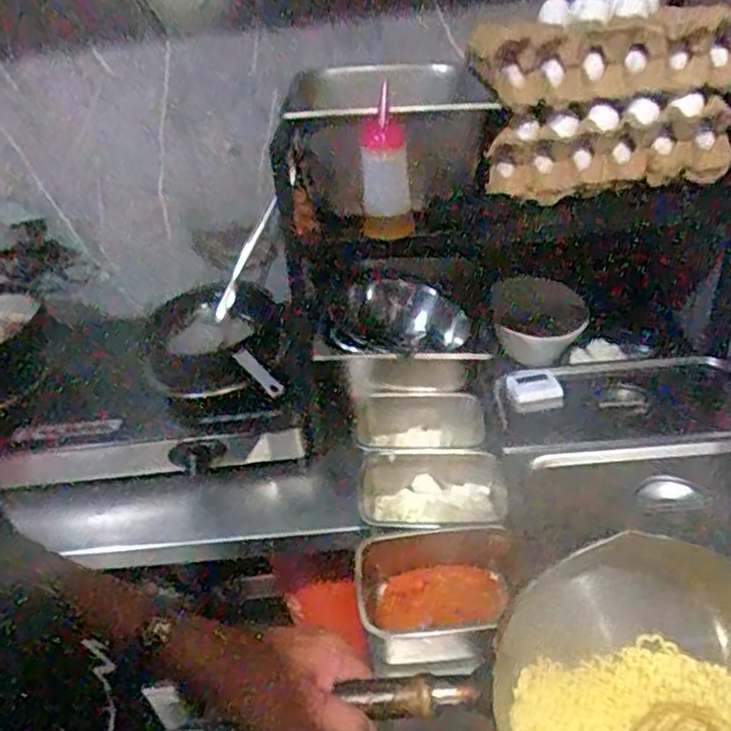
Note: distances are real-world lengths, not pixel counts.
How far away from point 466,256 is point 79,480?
2.253 ft

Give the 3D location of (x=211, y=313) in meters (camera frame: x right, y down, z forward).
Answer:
(-0.259, -0.087, 1.125)

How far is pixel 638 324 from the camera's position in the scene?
1.040 m

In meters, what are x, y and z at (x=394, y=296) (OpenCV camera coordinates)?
(0.051, -0.123, 1.182)

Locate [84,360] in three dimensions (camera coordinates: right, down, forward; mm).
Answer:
(-454, -9, 1082)

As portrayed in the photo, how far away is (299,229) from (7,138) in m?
0.524

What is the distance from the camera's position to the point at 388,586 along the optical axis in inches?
30.72

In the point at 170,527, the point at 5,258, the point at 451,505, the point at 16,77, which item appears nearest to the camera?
the point at 451,505

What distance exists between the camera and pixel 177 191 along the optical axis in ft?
3.896

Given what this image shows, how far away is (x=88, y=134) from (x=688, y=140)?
0.943 metres

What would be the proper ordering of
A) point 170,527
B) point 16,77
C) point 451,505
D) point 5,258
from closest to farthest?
point 451,505 → point 170,527 → point 16,77 → point 5,258

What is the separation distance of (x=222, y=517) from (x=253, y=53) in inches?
28.47

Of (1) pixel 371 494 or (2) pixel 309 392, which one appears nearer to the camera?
(1) pixel 371 494

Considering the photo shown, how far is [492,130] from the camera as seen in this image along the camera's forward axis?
0.820 meters

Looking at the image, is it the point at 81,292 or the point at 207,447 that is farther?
the point at 81,292

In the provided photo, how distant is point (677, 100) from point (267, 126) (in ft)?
2.028

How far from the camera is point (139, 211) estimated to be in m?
1.212

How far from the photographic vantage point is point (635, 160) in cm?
85.1

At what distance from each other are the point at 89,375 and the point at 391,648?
0.679 meters

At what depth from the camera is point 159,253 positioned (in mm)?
1235

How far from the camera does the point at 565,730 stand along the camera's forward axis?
47.1cm

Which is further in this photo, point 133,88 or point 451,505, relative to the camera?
point 133,88

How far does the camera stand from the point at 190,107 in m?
1.118
